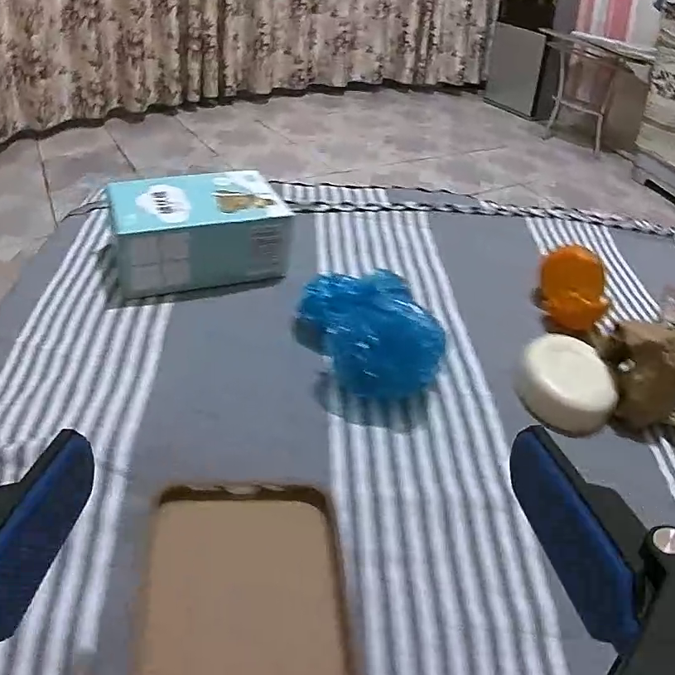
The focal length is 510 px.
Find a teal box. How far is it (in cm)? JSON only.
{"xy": [200, 233], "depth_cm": 29.0}
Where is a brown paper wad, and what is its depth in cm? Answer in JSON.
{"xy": [649, 367], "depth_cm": 21.9}
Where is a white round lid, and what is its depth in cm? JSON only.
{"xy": [566, 383], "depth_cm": 23.6}
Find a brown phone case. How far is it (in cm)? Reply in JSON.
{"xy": [246, 659], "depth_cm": 14.0}
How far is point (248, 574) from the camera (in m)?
0.168
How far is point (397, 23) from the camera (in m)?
2.427
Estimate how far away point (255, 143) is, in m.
1.865
